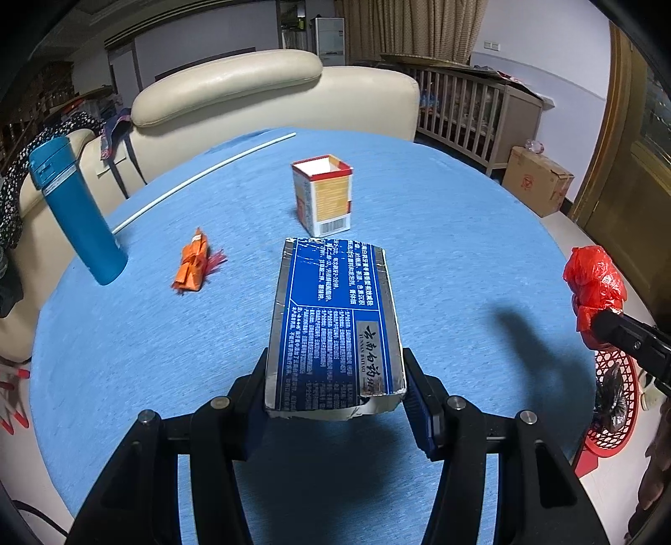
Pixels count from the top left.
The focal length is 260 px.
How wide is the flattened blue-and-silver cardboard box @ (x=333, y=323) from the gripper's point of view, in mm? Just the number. 54
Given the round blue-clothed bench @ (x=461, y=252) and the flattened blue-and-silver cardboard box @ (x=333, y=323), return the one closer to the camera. flattened blue-and-silver cardboard box
